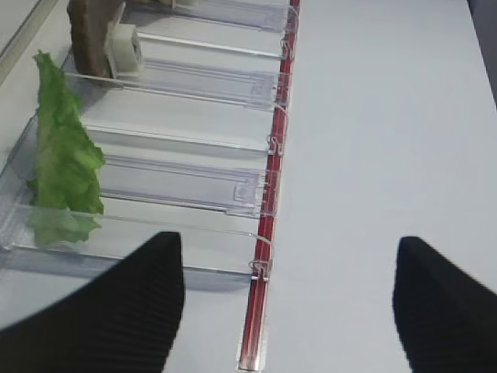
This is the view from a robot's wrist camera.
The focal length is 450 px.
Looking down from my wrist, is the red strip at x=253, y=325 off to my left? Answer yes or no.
yes

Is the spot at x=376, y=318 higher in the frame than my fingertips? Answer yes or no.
no

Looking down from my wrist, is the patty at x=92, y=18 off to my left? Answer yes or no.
yes

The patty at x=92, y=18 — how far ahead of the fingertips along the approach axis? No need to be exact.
9 inches

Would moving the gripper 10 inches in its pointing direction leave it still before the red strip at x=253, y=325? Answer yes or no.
no

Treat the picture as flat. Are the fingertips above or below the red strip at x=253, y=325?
above

